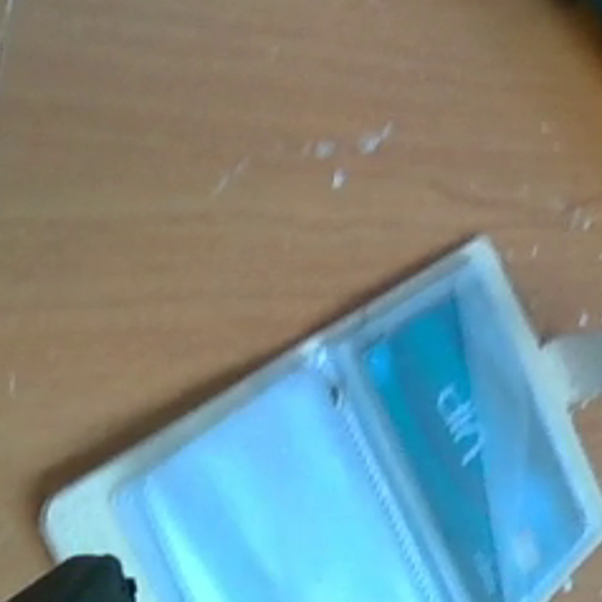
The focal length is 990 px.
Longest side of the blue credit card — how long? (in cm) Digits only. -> 8.6
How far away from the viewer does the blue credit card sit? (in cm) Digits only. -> 27.9
